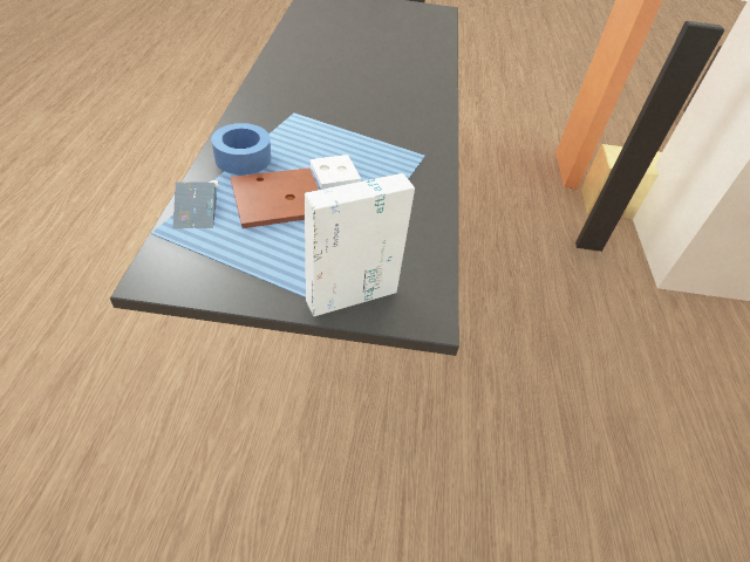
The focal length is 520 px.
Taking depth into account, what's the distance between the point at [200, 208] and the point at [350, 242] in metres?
0.36m

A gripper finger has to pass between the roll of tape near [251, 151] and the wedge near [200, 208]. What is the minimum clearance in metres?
0.08m

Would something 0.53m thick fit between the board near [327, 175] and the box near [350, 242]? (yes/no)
No

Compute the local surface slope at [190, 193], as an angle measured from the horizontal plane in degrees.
21°

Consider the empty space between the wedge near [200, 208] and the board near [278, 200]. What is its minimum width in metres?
0.03m

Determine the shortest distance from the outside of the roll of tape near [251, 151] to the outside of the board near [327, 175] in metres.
0.08m

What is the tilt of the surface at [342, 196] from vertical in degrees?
89°

